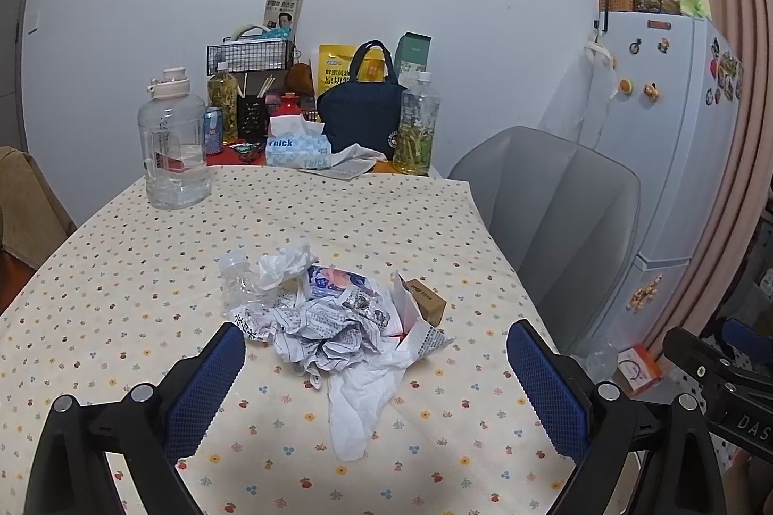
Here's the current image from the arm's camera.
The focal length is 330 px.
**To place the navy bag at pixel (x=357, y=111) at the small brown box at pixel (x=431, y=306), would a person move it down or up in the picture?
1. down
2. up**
1. down

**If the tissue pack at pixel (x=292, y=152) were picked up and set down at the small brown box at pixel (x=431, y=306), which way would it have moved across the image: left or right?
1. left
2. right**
2. right

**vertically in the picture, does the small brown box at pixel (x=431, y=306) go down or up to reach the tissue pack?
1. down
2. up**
2. up

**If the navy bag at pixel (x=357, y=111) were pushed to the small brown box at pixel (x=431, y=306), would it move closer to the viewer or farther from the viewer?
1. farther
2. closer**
2. closer

